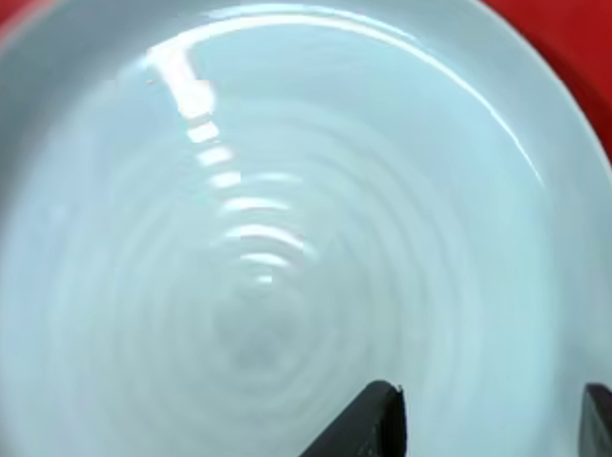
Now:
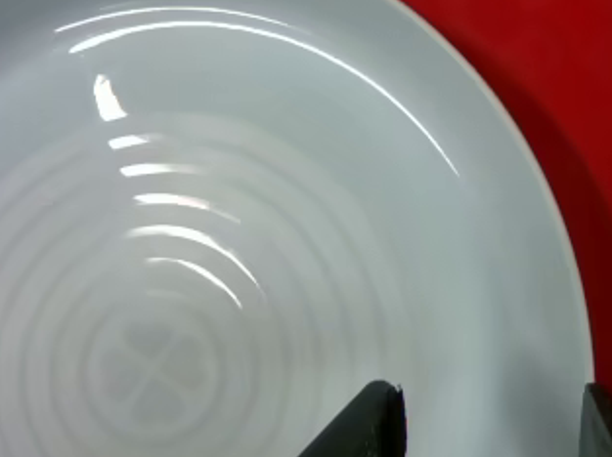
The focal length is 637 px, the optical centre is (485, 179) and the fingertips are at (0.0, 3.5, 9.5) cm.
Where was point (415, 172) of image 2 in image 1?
[492, 164]
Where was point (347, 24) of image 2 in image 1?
[437, 29]
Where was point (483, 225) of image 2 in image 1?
[554, 216]
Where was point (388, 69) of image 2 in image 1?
[473, 70]
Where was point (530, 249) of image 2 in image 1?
[595, 237]
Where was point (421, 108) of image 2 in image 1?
[502, 107]
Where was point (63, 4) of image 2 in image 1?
[183, 6]
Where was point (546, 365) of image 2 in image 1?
[604, 357]
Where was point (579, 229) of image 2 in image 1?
out of view
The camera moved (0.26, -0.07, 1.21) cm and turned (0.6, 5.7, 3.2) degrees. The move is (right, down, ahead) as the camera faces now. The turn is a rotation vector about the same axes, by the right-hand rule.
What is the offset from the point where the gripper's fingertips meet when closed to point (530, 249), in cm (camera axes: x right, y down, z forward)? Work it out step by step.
Same point in image 1: (595, 237)
Lens distortion: small
Without the rotation = (595, 237) rotated by (-0.6, -5.7, -3.2) degrees = (534, 239)
Parallax in y = 239 - 249 = -10 px
Pixels from centre = 239 - 179 = 60 px
Depth = (focal length · move down - pixels from centre · move ahead) / parallax = (637 · (-0.07) - 60 · 1.21) / (-10) = (-44.59 - 72.6) / (-10) = -117.19 / (-10) = 11.7 cm
Right of the camera = (x - centre x) · depth / focal length = (530 - 485) · 11.7 / 637 = 0.8 cm
Down from the camera = (y - centre y) · depth / focal length = (249 - 179) · 11.7 / 637 = 1.3 cm
Offset = (right, down, depth) - fingertips = (0.8, 1.3, 11.7) - (0.0, 3.5, 9.5) = (0.8, -2.2, 2.2) cm
Would closing now pinch that exact spot? no
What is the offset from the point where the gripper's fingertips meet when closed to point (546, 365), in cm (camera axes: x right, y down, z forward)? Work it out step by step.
Same point in image 1: (604, 357)
Lens distortion: small
Without the rotation = (604, 357) rotated by (-0.6, -5.7, -3.2) degrees = (549, 357)
Parallax in y = 357 - 365 = -8 px, too small to triangulate
Depth ≈ 12.3 cm
Right of the camera = (x - centre x) · depth / focal length = (546 - 485) · 12.3 / 637 = 1.2 cm
Down from the camera = (y - centre y) · depth / focal length = (365 - 179) · 12.3 / 637 = 3.6 cm
Offset = (right, down, depth) - fingertips = (1.2, 3.6, 12.3) - (0.0, 3.5, 9.5) = (1.2, 0.1, 2.8) cm
Would closing now pinch that exact spot? no
